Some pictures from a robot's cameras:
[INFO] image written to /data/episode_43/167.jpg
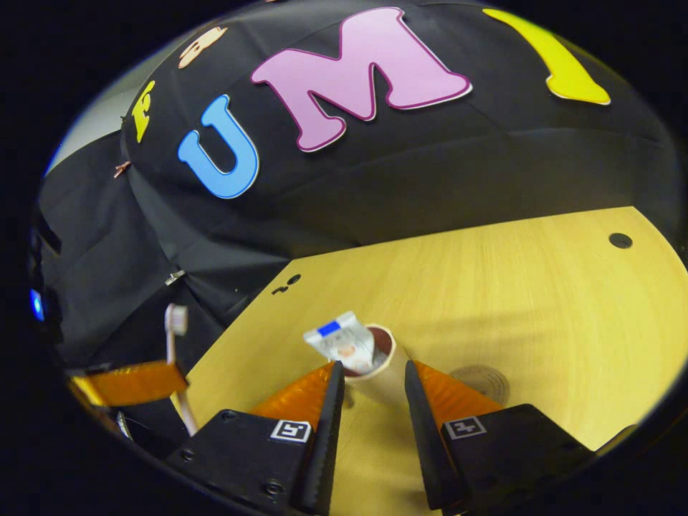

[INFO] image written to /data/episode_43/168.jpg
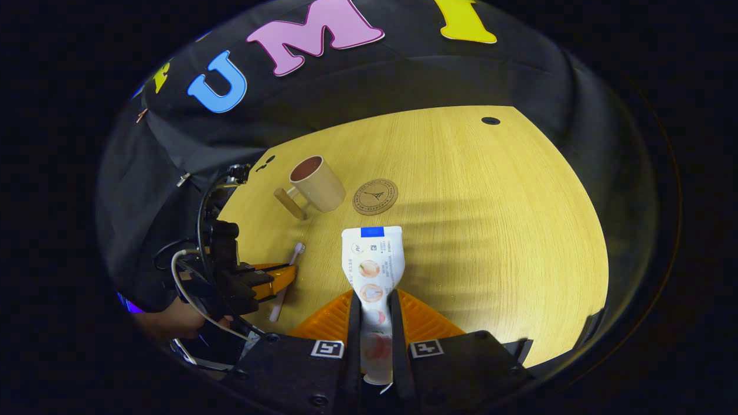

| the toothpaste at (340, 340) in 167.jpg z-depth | 7.1 in |
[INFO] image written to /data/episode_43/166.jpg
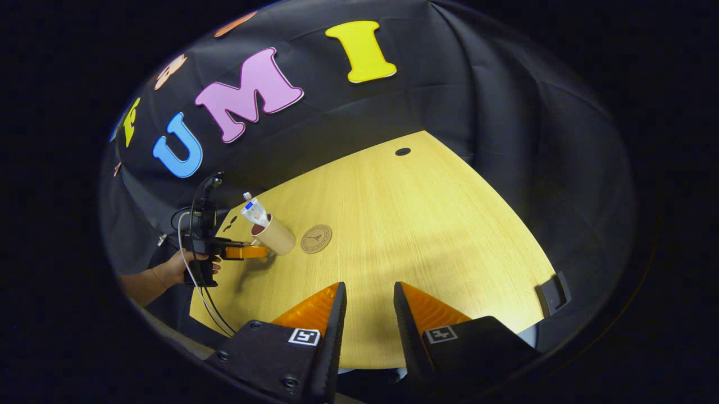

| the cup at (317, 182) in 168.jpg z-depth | 13.4 in |
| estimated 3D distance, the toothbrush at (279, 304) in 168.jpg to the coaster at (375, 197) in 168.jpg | 11.8 in |
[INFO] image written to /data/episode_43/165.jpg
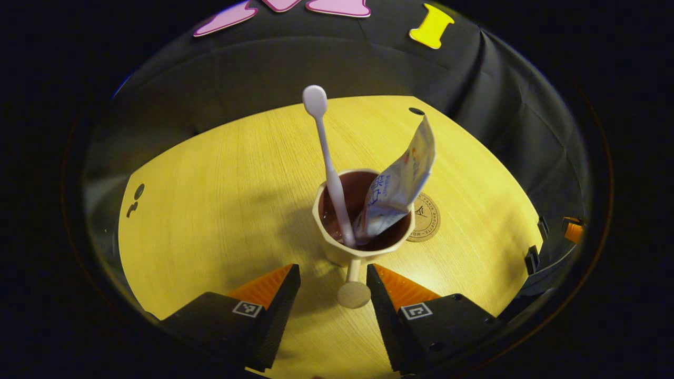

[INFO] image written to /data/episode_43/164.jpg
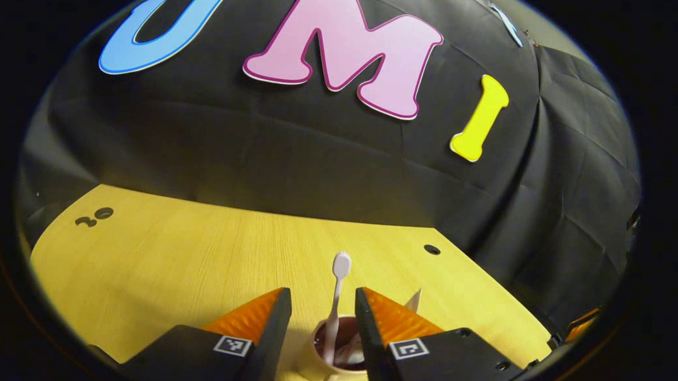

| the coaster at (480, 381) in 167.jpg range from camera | 7.5 in |
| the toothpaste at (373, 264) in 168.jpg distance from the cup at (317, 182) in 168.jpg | 9.9 in |
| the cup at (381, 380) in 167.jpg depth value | 7.3 in |
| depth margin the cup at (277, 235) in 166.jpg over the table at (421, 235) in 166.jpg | 3.4 in |
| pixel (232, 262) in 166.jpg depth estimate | 20.6 in |
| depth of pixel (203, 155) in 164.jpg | 13.1 in |
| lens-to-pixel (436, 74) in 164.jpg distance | 14.3 in |
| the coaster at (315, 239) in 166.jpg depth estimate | 17.0 in |
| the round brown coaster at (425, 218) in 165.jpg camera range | 8.6 in |
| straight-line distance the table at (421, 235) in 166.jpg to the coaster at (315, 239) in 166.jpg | 9.9 in |
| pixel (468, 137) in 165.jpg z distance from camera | 15.3 in |
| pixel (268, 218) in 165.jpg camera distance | 8.1 in |
